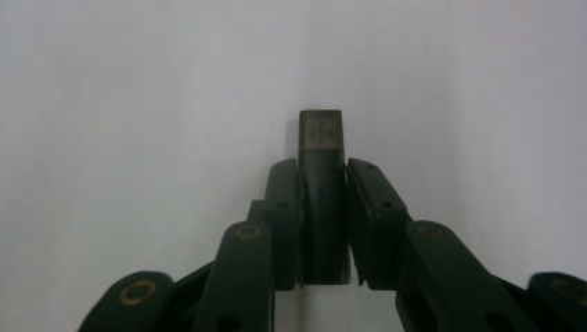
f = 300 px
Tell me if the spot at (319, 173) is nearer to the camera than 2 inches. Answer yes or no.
No.
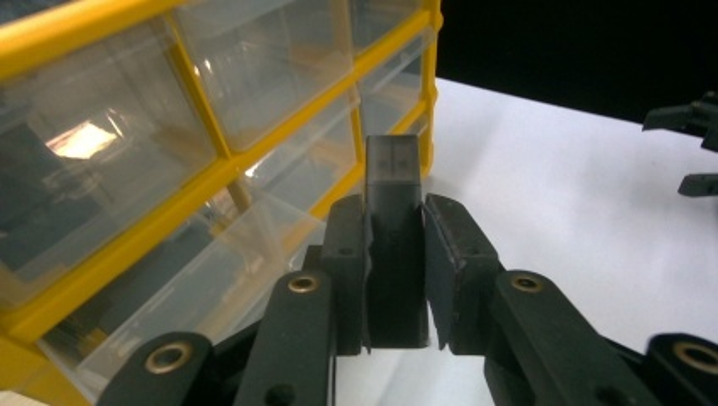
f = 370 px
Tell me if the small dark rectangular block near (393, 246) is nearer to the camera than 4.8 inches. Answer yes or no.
Yes.
